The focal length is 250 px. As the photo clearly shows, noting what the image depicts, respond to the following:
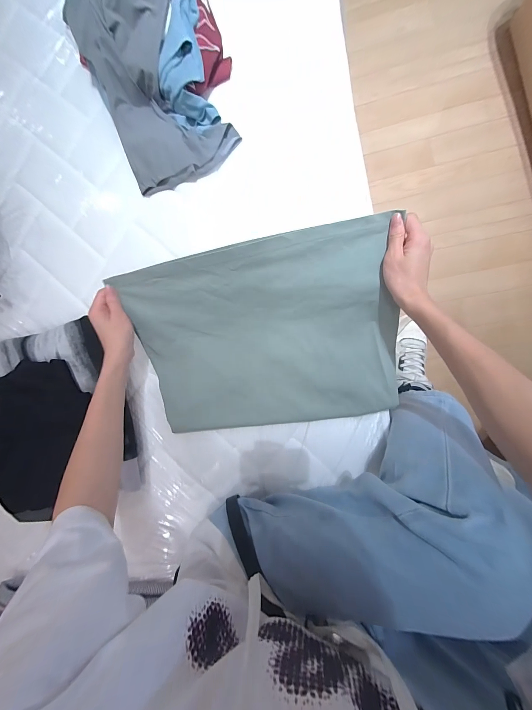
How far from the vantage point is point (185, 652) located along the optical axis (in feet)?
0.766

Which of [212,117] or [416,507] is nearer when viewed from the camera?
[416,507]

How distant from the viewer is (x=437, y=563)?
0.774 ft

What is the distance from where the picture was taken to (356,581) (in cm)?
27.6

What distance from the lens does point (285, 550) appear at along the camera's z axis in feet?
1.147

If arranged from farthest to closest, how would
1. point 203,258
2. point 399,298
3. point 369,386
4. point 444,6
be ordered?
1. point 444,6
2. point 369,386
3. point 203,258
4. point 399,298

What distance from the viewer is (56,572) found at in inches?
9.64

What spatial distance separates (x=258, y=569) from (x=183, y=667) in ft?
0.508

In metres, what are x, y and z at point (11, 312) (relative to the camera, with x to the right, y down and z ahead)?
(-0.557, -0.093, 0.554)

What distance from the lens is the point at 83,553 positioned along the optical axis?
0.893 ft

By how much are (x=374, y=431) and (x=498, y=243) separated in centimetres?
87.6

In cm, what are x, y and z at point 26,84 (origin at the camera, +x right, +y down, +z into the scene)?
(-50.8, -57.4, 53.7)

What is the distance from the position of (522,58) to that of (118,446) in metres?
1.487

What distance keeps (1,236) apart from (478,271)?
137.7 centimetres

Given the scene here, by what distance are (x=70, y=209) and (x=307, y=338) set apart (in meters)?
0.568

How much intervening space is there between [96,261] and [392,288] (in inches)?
22.36

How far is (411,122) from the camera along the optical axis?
2.949 ft

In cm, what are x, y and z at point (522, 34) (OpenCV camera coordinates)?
(75.3, -93.9, 74.3)

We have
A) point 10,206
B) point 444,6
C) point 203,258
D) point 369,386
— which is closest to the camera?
point 203,258

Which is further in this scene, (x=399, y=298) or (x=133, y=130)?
(x=133, y=130)

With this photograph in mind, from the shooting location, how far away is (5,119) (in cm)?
54.3

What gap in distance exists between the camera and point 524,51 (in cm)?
75.0

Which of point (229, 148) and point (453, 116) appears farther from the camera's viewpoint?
point (453, 116)
